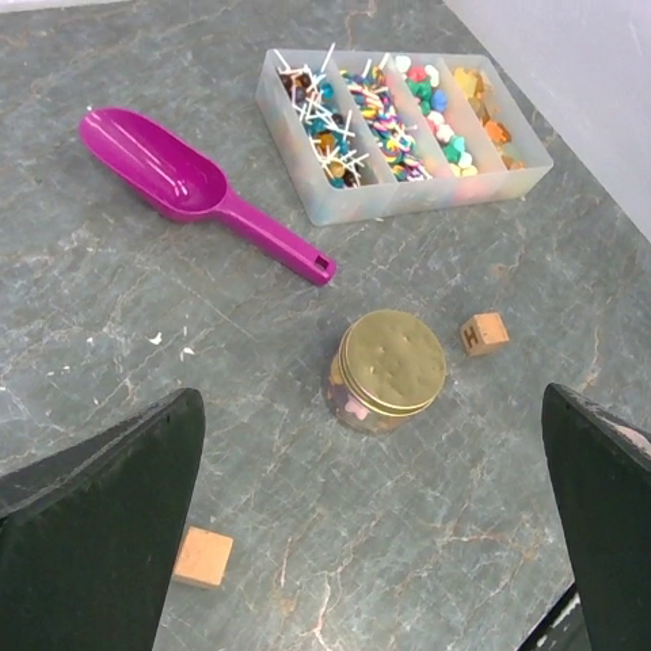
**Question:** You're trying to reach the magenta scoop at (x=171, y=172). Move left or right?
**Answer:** left

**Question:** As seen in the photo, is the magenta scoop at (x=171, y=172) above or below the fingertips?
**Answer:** above

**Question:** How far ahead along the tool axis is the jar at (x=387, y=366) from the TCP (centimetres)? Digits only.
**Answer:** 17.6

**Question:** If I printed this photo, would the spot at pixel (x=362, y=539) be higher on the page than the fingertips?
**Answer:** no

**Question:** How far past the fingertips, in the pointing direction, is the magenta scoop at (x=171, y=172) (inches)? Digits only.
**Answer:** 13.0

